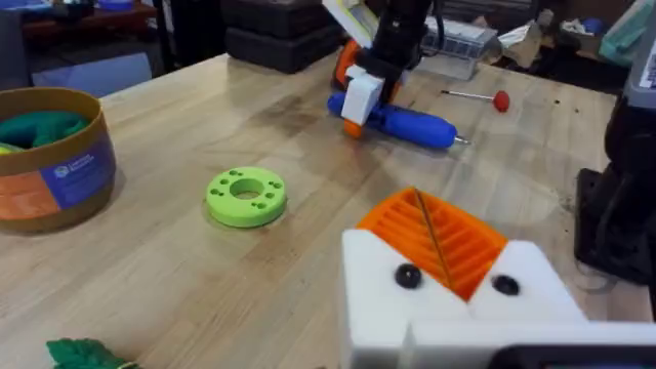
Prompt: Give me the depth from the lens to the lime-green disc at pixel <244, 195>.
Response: About 43.5 cm.

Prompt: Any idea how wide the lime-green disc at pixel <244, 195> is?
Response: Approximately 8.5 cm.

